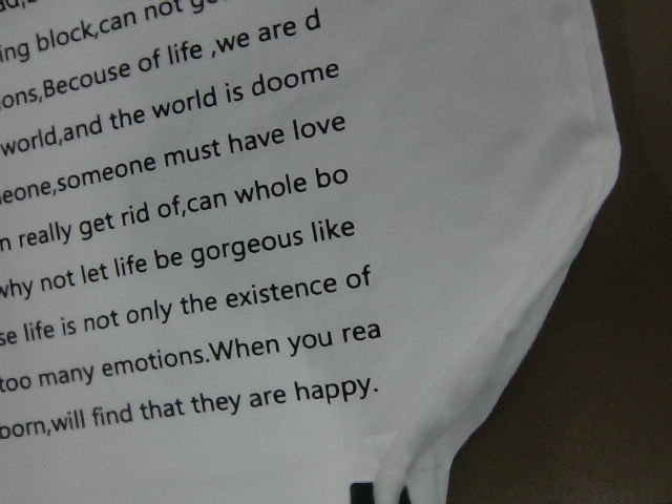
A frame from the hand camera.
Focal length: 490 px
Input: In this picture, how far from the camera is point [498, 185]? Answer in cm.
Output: approx. 19.6 centimeters
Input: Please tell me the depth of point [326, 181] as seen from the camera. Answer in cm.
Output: approx. 20.6 centimeters
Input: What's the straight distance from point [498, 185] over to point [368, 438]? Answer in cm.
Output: approx. 11.8 centimeters
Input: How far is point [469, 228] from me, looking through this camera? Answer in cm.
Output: approx. 19.7 centimeters
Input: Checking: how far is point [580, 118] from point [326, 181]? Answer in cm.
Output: approx. 10.4 centimeters
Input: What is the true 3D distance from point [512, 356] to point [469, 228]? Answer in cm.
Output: approx. 5.3 centimeters
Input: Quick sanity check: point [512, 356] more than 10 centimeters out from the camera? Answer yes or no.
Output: yes
